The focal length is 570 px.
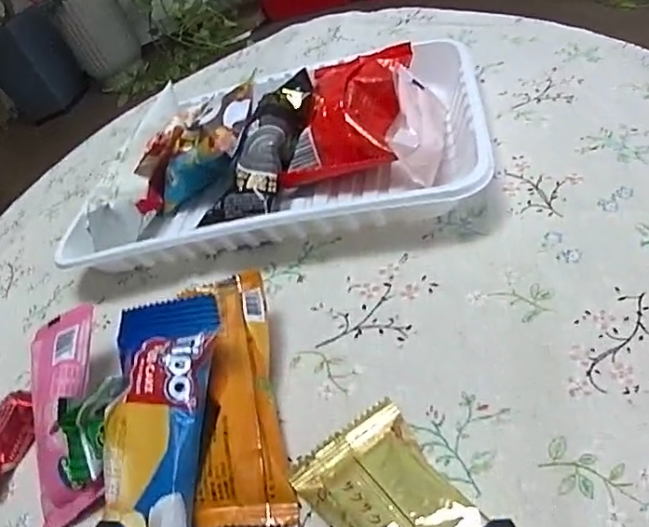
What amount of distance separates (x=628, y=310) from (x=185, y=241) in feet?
0.76

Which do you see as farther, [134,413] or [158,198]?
[158,198]

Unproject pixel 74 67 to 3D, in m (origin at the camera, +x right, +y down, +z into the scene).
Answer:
(-1.138, -0.972, 2.401)

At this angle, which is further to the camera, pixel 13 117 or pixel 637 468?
pixel 13 117

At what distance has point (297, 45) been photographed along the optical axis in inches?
21.70

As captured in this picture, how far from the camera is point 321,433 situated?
0.750 feet

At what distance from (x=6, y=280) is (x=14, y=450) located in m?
0.20

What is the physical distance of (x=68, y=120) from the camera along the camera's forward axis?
91.39 inches

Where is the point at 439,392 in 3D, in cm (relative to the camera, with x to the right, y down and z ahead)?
(4.8, 5.2, 22.5)

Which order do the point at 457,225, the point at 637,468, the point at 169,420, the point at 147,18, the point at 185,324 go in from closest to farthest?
1. the point at 637,468
2. the point at 169,420
3. the point at 185,324
4. the point at 457,225
5. the point at 147,18

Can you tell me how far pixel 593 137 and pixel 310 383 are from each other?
8.89 inches

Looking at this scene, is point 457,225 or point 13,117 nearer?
point 457,225

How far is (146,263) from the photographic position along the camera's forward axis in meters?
0.35

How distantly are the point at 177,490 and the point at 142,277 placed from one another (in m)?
0.19

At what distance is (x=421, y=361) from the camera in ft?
0.79

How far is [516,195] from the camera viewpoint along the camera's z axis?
29.9cm

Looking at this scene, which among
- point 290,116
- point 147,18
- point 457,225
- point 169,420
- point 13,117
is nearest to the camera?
point 169,420

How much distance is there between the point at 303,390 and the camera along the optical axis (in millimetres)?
249

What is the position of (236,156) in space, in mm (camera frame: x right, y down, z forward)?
(-54, -68, 354)

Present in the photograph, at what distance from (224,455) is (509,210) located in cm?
19.1

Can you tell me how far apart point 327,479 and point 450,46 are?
32.3 cm

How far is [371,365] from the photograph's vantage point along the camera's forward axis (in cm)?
24.6

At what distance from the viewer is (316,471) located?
0.20 meters
